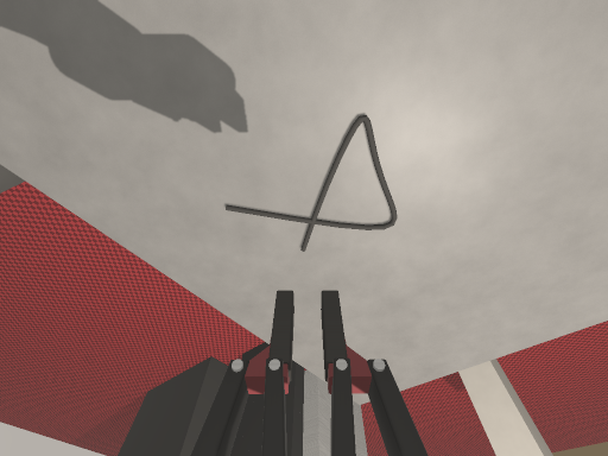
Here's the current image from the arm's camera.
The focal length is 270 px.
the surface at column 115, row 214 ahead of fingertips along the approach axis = 0.191 meters.
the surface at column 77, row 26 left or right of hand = Left.
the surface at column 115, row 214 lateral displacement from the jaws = Left: 0.238 meters.
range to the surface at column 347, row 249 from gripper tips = 0.223 meters.
